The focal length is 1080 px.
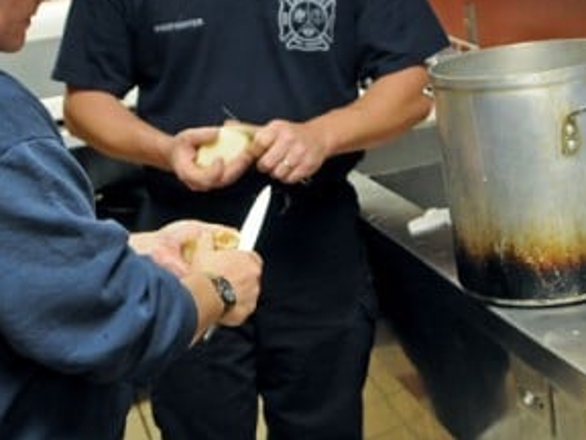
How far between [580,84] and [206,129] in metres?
0.76

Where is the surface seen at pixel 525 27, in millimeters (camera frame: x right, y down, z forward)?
(610, -504, 2762)

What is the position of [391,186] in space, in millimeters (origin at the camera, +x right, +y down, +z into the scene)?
(249, -85, 2703)

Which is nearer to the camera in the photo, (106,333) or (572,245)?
(106,333)

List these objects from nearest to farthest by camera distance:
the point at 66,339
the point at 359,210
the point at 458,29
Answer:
the point at 66,339 → the point at 359,210 → the point at 458,29

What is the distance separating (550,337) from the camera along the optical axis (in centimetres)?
140

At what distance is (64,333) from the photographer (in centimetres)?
118

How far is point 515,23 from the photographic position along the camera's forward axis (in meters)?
2.82

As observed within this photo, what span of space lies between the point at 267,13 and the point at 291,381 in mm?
689

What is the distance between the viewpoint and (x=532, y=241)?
146 cm

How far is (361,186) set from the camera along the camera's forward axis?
250cm

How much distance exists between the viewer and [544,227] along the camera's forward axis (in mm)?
1443

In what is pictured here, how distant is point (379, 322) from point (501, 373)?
60 centimetres

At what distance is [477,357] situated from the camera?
5.46ft

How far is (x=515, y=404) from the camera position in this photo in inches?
60.8

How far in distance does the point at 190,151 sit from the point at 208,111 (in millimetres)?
154

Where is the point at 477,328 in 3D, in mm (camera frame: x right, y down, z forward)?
(278, 164, 1622)

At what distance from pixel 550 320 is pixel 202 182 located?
0.68 meters

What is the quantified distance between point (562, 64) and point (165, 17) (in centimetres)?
77

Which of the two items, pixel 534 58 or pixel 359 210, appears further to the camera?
pixel 359 210

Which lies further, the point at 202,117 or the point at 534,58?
the point at 202,117

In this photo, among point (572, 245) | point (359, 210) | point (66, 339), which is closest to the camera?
point (66, 339)

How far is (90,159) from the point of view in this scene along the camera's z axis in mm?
3956
